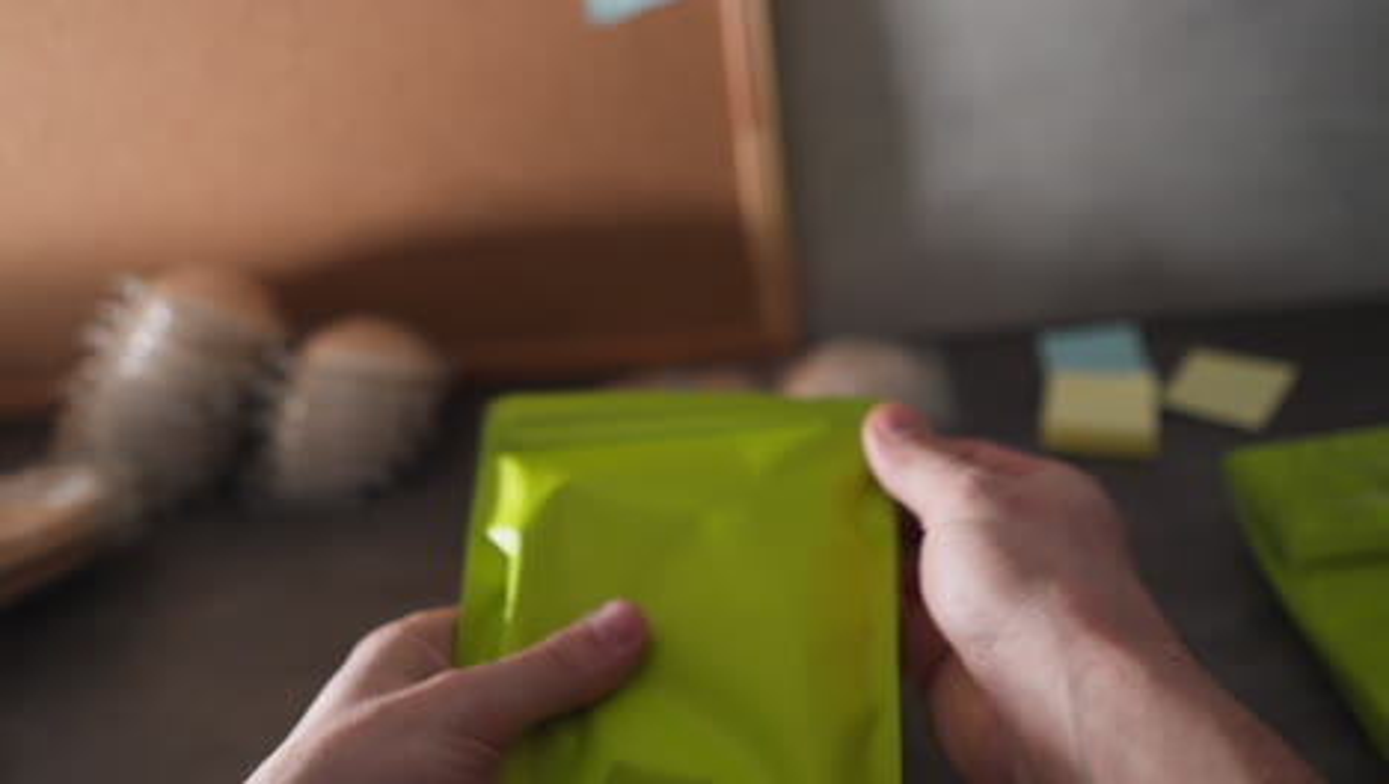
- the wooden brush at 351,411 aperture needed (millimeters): 70
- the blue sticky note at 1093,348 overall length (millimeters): 49
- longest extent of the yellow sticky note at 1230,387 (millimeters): 56
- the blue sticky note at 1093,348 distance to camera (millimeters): 709
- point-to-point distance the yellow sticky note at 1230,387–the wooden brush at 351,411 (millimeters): 398
